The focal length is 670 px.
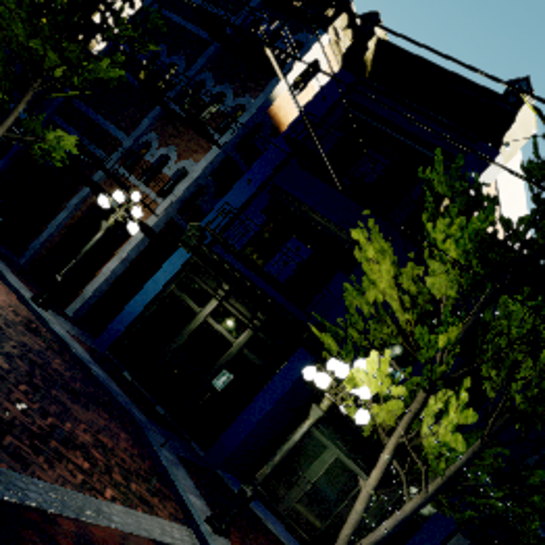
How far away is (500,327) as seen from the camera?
10.6 meters

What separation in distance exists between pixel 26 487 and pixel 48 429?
2.43 meters

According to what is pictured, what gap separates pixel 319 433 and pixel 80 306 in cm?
821

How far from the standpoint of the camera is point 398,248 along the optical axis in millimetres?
16032

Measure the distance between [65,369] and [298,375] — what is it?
16.6 ft

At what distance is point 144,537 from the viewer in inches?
317

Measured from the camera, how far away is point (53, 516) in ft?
22.0

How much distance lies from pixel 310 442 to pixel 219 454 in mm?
2241

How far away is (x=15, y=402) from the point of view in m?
9.30

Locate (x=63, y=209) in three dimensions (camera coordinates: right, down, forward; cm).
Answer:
(-643, -169, 2219)

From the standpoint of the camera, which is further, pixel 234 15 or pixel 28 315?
pixel 234 15

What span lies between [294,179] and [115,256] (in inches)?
221

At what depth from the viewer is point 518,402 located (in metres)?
9.46

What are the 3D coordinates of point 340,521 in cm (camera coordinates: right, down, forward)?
(151, 561, 1412)

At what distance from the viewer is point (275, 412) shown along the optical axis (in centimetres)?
1541

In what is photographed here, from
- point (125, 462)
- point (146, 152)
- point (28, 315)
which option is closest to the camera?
point (125, 462)

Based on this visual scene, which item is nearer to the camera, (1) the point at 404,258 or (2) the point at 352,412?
(2) the point at 352,412

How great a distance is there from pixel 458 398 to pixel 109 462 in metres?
5.30

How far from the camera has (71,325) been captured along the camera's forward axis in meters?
18.2

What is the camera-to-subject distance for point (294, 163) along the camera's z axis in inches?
750

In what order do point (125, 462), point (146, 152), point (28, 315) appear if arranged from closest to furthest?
point (125, 462) → point (28, 315) → point (146, 152)

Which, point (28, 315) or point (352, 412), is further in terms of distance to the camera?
point (28, 315)

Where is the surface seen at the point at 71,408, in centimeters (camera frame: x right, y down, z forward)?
(-335, 235, 1118)
